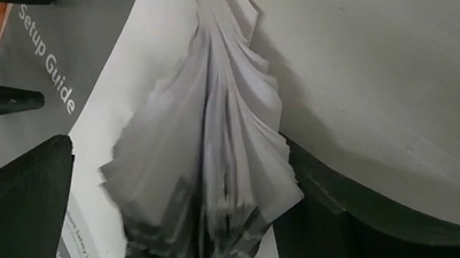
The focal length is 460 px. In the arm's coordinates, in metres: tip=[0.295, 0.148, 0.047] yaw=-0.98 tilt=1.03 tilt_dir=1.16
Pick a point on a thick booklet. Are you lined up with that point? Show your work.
Thick booklet: pixel (147, 70)
Where the gripper would land if it went straight down: (215, 133)
Gap right in the image ≈ -0.025 m
Gap up in the image ≈ 0.023 m
Image right, in the arm's axes = (cos(yaw), sin(yaw)) = (cos(-0.98), sin(-0.98)) = (0.557, -0.830)
Image up, in the arm's axes = (-sin(yaw), cos(yaw)) = (0.830, 0.557)
Move = gap right · image right + gap up · image up = -0.025 · (0.557, -0.830) + 0.023 · (0.830, 0.557) = (0.005, 0.034) m
Goal = tip + move = (0.295, 0.148) + (0.005, 0.034) = (0.300, 0.182) m
Length of the move = √(0.005² + 0.034²) = 0.034 m
Lined up (within 0.02 m)? 0.034 ≥ 0.02, so no
